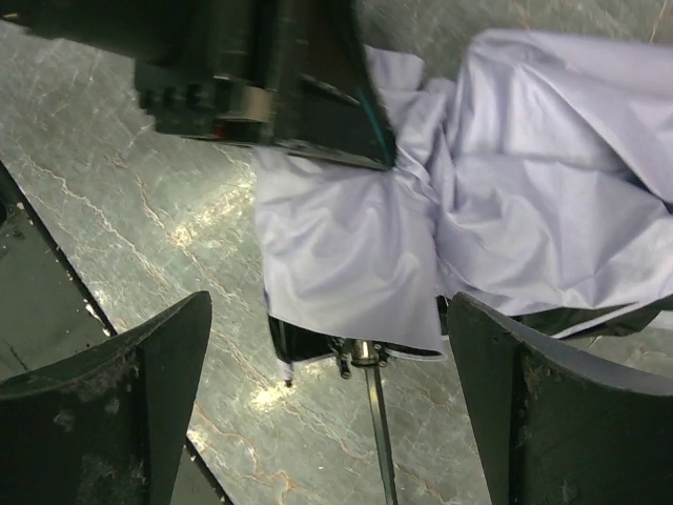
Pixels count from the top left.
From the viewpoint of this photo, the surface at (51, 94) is 0.244 metres away.
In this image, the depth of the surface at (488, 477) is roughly 0.113 metres.
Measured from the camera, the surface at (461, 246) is 0.177 metres away.
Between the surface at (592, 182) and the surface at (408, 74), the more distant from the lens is the surface at (408, 74).
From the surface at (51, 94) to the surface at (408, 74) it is 0.212 metres.
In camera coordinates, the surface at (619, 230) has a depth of 0.158 metres.
